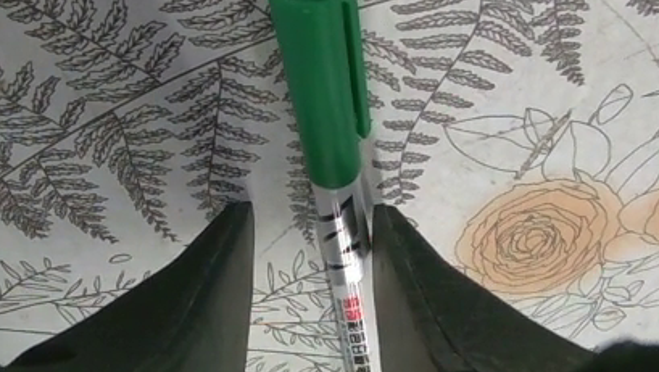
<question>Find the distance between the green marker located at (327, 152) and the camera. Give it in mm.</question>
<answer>133 millimetres</answer>
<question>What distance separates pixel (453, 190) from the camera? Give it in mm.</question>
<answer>154 millimetres</answer>
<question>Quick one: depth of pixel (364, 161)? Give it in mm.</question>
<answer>146 millimetres</answer>
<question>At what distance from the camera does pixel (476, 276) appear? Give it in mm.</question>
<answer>173 millimetres</answer>
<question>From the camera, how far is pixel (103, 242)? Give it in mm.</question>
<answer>152 millimetres</answer>
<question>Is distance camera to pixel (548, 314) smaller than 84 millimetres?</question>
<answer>No</answer>
